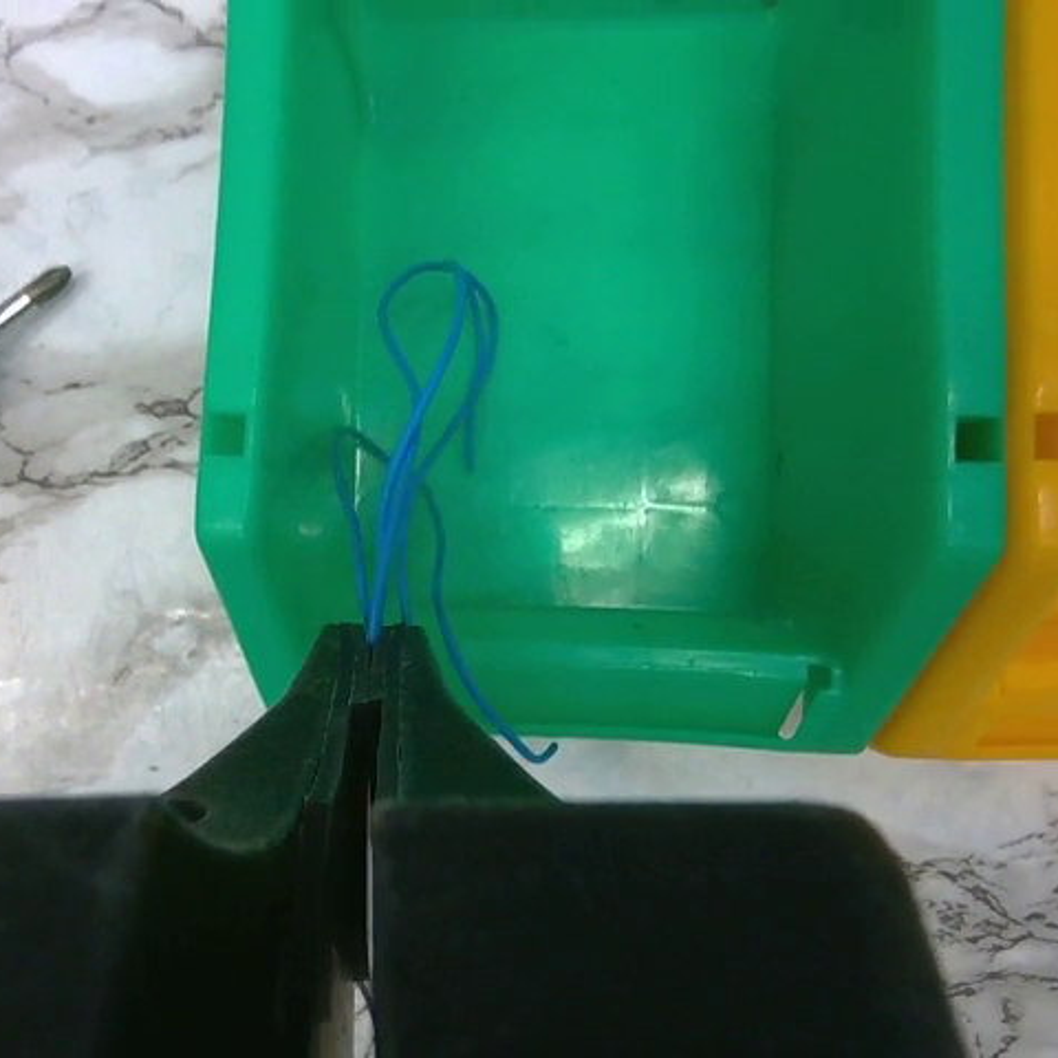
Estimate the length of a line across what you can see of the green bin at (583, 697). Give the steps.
True size: about 12.1 cm
Edges: (206, 376), (1008, 376)
Size in the image = 1008 - 206 = 802 px
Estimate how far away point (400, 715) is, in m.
0.100
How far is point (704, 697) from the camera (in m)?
0.165
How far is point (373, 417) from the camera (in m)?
0.210
